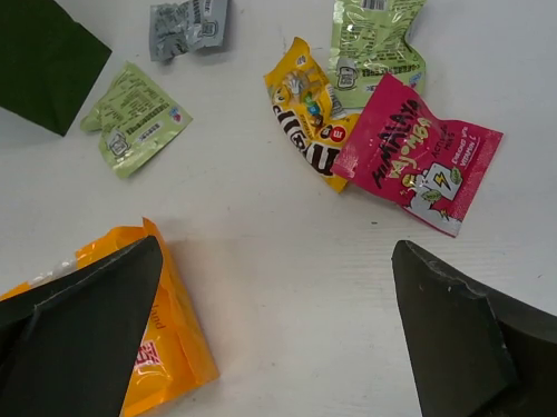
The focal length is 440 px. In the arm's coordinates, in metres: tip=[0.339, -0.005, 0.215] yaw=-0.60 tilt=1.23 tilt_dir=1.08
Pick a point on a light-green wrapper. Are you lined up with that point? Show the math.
Light-green wrapper: at (372, 33)
Where the gripper would land, going straight down: (363, 305)
Offset right in the image ≈ 0.021 m
Offset up in the image ≈ 0.223 m
Image right, in the arm's axes = (cos(yaw), sin(yaw)) = (cos(-0.60), sin(-0.60)) = (0.825, -0.565)
Image up, in the arm's axes = (-sin(yaw), cos(yaw)) = (0.565, 0.825)
Move = offset right × image right + offset up × image up = 0.021 × (0.825, -0.565) + 0.223 × (0.565, 0.825) = (0.143, 0.172) m
New position = tip + move = (0.339, -0.005) + (0.143, 0.172) = (0.482, 0.167) m
Length of the move = √(0.143² + 0.172²) = 0.224 m
Lined up (within 0.02 m)? 0.224 ≥ 0.02, so no
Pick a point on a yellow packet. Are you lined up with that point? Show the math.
Yellow packet: at (308, 109)
Where the gripper would land, going straight down: (363, 305)
Offset right in the image ≈ -0.036 m
Offset up in the image ≈ 0.159 m
Image right, in the arm's axes = (cos(yaw), sin(yaw)) = (cos(-0.60), sin(-0.60)) = (0.825, -0.565)
Image up, in the arm's axes = (-sin(yaw), cos(yaw)) = (0.565, 0.825)
Move = offset right × image right + offset up × image up = -0.036 × (0.825, -0.565) + 0.159 × (0.565, 0.825) = (0.060, 0.152) m
New position = tip + move = (0.339, -0.005) + (0.060, 0.152) = (0.399, 0.147) m
Length of the move = √(0.060² + 0.152²) = 0.163 m
Lined up (within 0.02 m)? 0.163 ≥ 0.02, so no
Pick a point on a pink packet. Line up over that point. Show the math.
Pink packet: at (423, 162)
Where the gripper would land, going straight down: (363, 305)
Offset right in the image ≈ 0.053 m
Offset up in the image ≈ 0.100 m
Image right, in the arm's axes = (cos(yaw), sin(yaw)) = (cos(-0.60), sin(-0.60)) = (0.825, -0.565)
Image up, in the arm's axes = (-sin(yaw), cos(yaw)) = (0.565, 0.825)
Move = offset right × image right + offset up × image up = 0.053 × (0.825, -0.565) + 0.100 × (0.565, 0.825) = (0.100, 0.053) m
New position = tip + move = (0.339, -0.005) + (0.100, 0.053) = (0.439, 0.048) m
Length of the move = √(0.100² + 0.053²) = 0.113 m
Lined up already (within 0.02 m)? 0.113 ≥ 0.02, so no
